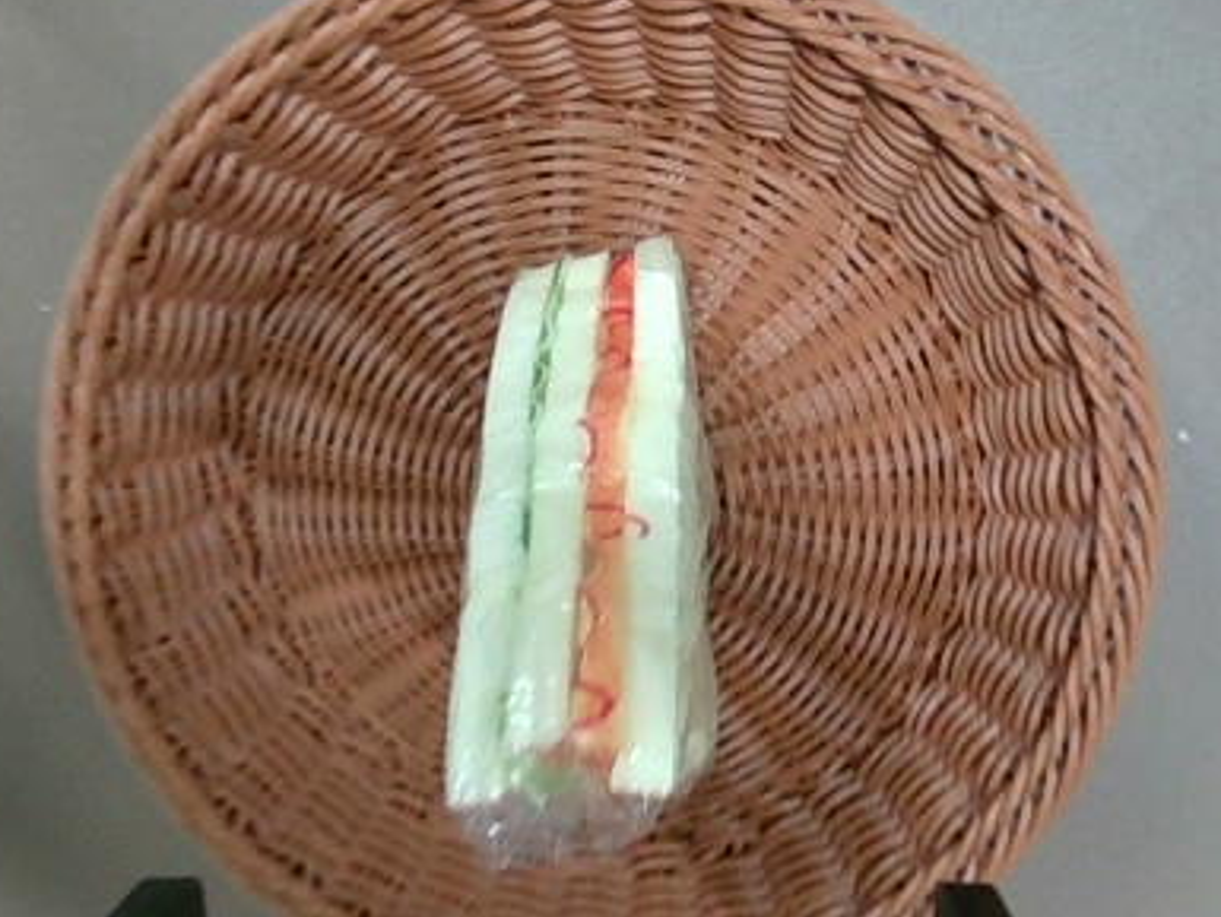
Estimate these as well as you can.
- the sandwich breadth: 2.1 inches
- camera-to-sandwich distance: 10.8 inches
